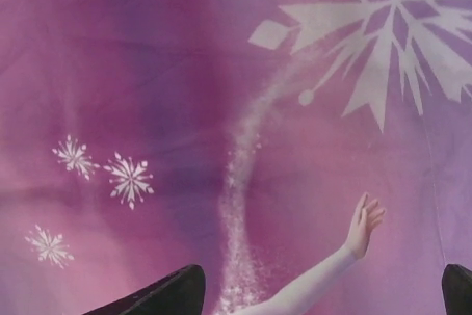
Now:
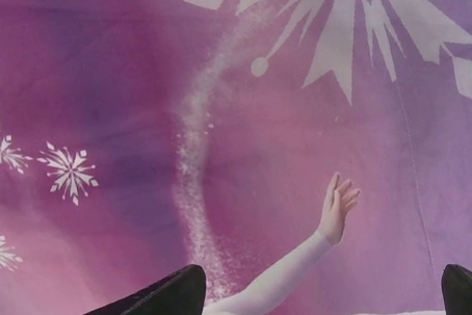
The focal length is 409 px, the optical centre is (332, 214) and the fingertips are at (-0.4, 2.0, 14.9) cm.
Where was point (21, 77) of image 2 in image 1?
[102, 97]
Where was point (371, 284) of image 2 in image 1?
[390, 298]
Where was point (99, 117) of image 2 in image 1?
[163, 133]
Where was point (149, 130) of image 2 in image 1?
[204, 146]
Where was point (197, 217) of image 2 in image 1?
[236, 227]
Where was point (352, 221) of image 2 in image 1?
[377, 238]
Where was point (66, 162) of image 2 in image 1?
[127, 171]
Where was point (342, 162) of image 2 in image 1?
[371, 184]
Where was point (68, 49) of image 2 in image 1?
[145, 76]
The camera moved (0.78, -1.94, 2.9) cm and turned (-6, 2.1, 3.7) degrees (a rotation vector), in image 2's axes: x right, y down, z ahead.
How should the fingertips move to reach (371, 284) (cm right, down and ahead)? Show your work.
Match in image 1: (390, 298)
Lens distortion: small
Corrected for the turn = (390, 298) rotated by (6, -2.1, -3.7) degrees = (378, 251)
Shift in y = 251 - 284 = -33 px
Pixels from centre = 251 - 214 = 37 px
Depth = (focal length * move down - pixels from centre * move ahead) / shift = (409 * (-1.94) - 37 * 2.9) / (-33) = (-793.46 - 107.3) / (-33) = -900.76 / (-33) = 27.3 cm
Right of the camera = (x - centre x) * depth / focal length = (371 - 332) * 27.3 / 409 = 2.6 cm
Down from the camera = (y - centre y) * depth / focal length = (284 - 214) * 27.3 / 409 = 4.7 cm
Offset = (right, down, depth) - fingertips = (2.6, 4.7, 27.3) - (-0.4, 2.0, 14.9) = (3.0, 2.7, 12.4) cm
Between the fingers? no
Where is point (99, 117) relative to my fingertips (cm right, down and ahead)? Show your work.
Match in image 1: (163, 133)
Lens distortion: small
Corrected for the turn = (163, 133) rotated by (6, -2.1, -3.7) degrees = (134, 98)
Shift in x = 134 - 99 = 35 px
Pixels from centre = 134 - 332 = -198 px
Depth = (focal length * move right - pixels from centre * move ahead) / shift = (409 * 0.78 - (-198) * 2.9) / 35 = (319.02 - (-574.2)) / 35 = 893.22 / 35 = 25.5 cm
Right of the camera ~ -14.7 cm
Down from the camera ~ -6.1 cm
Offset = (right, down, depth) - fingertips = (-14.7, -6.1, 25.5) - (-0.4, 2.0, 14.9) = (-14.3, -8.1, 10.6) cm
Between the fingers? no
